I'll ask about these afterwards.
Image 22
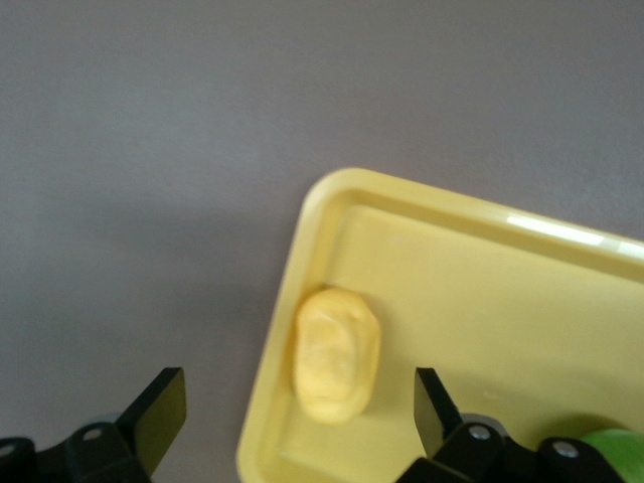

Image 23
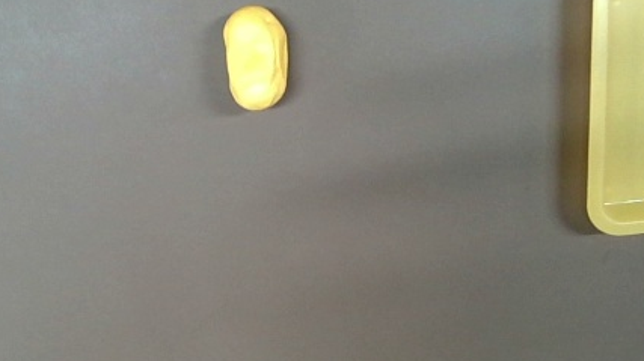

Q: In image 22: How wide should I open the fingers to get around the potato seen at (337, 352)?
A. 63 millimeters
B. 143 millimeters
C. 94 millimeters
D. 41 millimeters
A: A.
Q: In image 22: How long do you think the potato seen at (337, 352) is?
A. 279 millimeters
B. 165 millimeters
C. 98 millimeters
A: C.
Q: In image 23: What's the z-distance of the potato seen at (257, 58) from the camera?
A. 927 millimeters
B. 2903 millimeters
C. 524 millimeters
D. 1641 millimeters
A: C.
